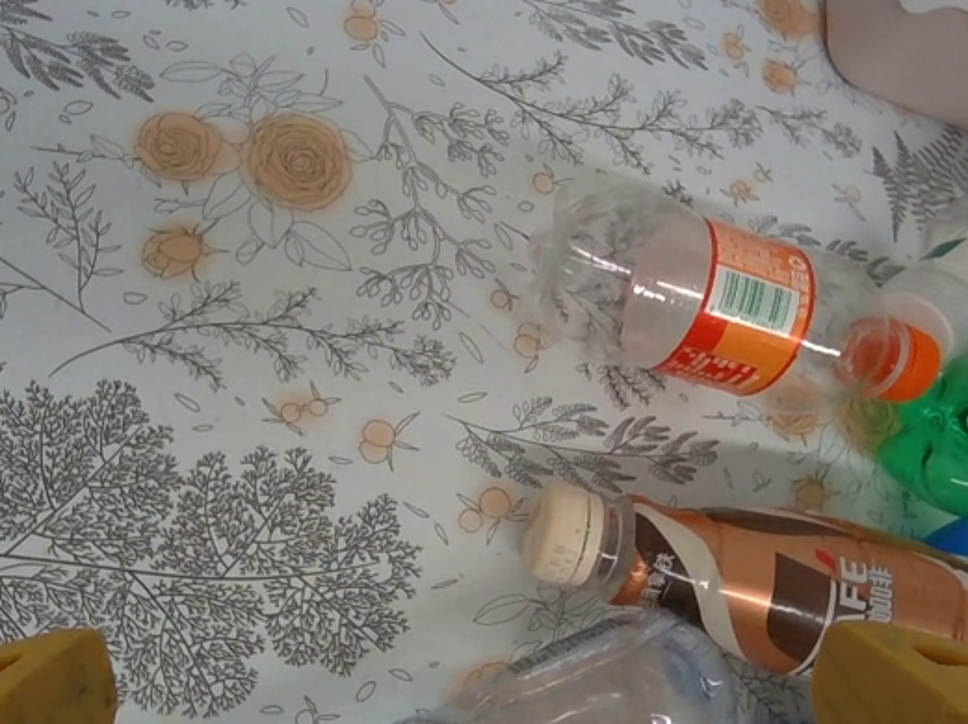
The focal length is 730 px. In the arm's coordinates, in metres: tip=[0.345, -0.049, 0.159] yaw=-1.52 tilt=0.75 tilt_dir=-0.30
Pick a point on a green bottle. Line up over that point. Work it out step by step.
Green bottle: pixel (965, 446)
Going straight down, the gripper lands at: (323, 613)
Offset right in the picture ≈ 0.235 m
Offset up in the picture ≈ 0.055 m
Picture right, in the arm's axes = (cos(yaw), sin(yaw)) = (cos(-1.52), sin(-1.52)) = (0.051, -0.999)
Picture up, in the arm's axes = (-sin(yaw), cos(yaw)) = (0.999, 0.051)
Move = offset right · picture right + offset up · picture up = 0.235 · (0.051, -0.999) + 0.055 · (0.999, 0.051) = (0.067, -0.232) m
Target = tip + move = (0.345, -0.049) + (0.067, -0.232) = (0.412, -0.281) m
Distance to move = √(0.067² + (-0.232)²) = 0.241 m
Lined up to begin with (within 0.02 m)? 0.241 ≥ 0.02, so no
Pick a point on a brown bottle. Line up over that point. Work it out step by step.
Brown bottle: pixel (762, 580)
Going straight down, the gripper lands at: (323, 613)
Offset right in the picture ≈ 0.132 m
Offset up in the picture ≈ 0.008 m
Picture right, in the arm's axes = (cos(yaw), sin(yaw)) = (cos(-1.52), sin(-1.52)) = (0.051, -0.999)
Picture up, in the arm's axes = (-sin(yaw), cos(yaw)) = (0.999, 0.051)
Move = offset right · picture right + offset up · picture up = 0.132 · (0.051, -0.999) + 0.008 · (0.999, 0.051) = (0.015, -0.131) m
Target = tip + move = (0.345, -0.049) + (0.015, -0.131) = (0.360, -0.180) m
Distance to move = √(0.015² + (-0.131)²) = 0.132 m
Lined up to begin with (within 0.02 m)? 0.132 ≥ 0.02, so no
